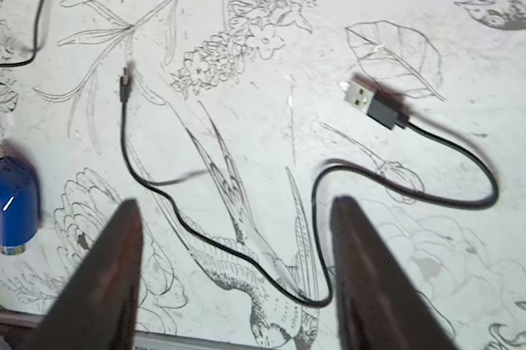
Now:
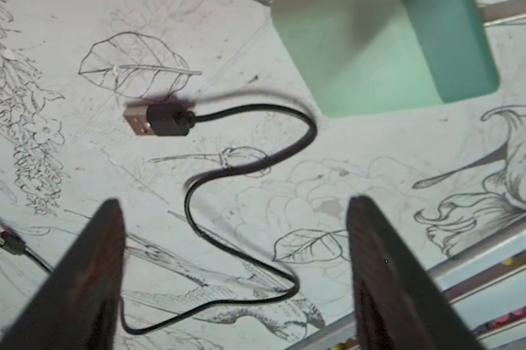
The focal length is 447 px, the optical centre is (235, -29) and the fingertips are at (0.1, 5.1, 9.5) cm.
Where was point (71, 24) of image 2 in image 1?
out of view
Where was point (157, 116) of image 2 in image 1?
[384, 101]
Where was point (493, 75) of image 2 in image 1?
out of view
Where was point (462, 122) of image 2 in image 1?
out of view
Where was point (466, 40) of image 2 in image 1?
out of view
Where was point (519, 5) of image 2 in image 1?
out of view
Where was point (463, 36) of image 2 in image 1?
out of view
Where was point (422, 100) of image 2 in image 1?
out of view
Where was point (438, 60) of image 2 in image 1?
out of view
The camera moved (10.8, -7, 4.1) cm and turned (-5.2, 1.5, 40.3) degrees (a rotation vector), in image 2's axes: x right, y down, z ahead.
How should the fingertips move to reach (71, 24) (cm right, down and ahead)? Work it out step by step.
Same point in image 1: out of view, so can't triangulate
Depth by eye ~ 16.4 cm
Right of the camera = (x - centre x) * depth / focal length = (71 - 235) * 16.4 / 447 = -6.0 cm
Down from the camera = (y - centre y) * depth / focal length = (24 - (-29)) * 16.4 / 447 = 1.9 cm
From the fingertips = (right, down, depth) - fingertips = (-6.0, 1.9, 16.4) - (0.1, 5.1, 9.5) = (-6.1, -3.2, 6.9) cm
Between the fingers? no
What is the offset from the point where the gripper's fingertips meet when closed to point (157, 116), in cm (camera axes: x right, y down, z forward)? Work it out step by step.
Same point in image 1: (384, 101)
Lens distortion: small
Corrected for the turn = (384, 101) rotated by (5.2, -1.5, -40.3) degrees = (405, -59)
Shift in x = 405 - 157 = 248 px
Pixels from centre = 405 - 235 = 170 px
Depth = (focal length * move right - pixels from centre * move ahead) / shift = (447 * 10.8 - 170 * 4.1) / 248 = (4827.6 - 697) / 248 = 4130.6 / 248 = 16.7 cm
Right of the camera ~ -2.9 cm
Down from the camera ~ 5.0 cm
From the fingertips = (right, down, depth) - fingertips = (-2.9, 5.0, 16.7) - (0.1, 5.1, 9.5) = (-3.0, -0.1, 7.2) cm
Between the fingers? no
